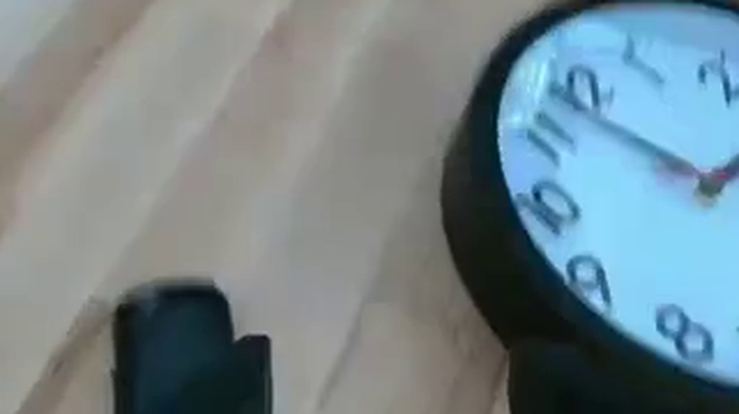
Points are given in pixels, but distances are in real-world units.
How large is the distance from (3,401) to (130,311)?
0.05 meters

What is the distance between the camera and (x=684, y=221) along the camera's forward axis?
0.31 meters

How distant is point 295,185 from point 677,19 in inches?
7.76

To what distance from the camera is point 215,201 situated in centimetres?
30.3

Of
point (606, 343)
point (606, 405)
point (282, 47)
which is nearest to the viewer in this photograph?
point (606, 405)

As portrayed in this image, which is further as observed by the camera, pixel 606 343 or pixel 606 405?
pixel 606 343

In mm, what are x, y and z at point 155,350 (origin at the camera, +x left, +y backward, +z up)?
(73, -247, -49)

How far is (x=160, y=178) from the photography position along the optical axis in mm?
305

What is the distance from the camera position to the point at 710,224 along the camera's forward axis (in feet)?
1.01

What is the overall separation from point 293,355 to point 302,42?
16.2cm

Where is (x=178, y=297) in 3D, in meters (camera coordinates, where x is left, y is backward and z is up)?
(0.069, -0.263, -0.033)

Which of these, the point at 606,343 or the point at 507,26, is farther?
the point at 507,26

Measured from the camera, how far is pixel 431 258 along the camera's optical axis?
0.30m

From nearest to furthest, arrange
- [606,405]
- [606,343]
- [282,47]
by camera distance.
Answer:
1. [606,405]
2. [606,343]
3. [282,47]

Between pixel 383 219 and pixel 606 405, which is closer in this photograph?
pixel 606 405

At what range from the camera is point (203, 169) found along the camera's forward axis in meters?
0.31

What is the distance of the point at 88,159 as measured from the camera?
0.30 metres

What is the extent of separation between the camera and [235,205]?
0.30 m

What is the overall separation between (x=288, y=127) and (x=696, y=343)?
184 mm

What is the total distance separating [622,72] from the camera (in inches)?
13.69

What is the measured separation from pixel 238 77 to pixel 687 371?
22.2 centimetres

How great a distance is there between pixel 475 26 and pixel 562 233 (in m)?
0.14

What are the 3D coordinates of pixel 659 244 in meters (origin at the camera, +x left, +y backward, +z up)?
(-0.114, -0.300, -0.015)
